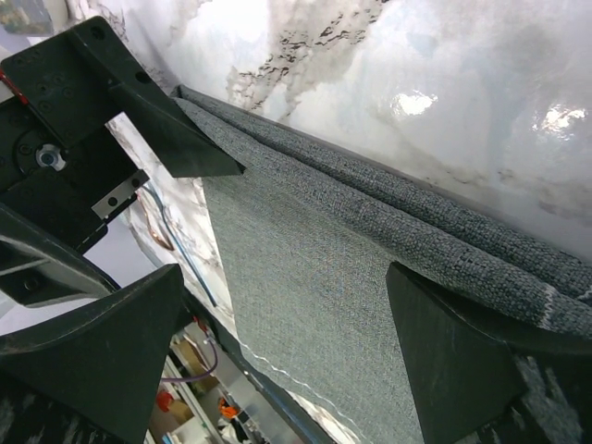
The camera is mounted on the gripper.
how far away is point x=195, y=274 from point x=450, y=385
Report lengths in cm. approximately 44.5 cm
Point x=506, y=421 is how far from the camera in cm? approximately 6.7 cm
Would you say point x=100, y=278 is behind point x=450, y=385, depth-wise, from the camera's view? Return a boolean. true
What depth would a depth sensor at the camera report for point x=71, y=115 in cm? approximately 20.5 cm
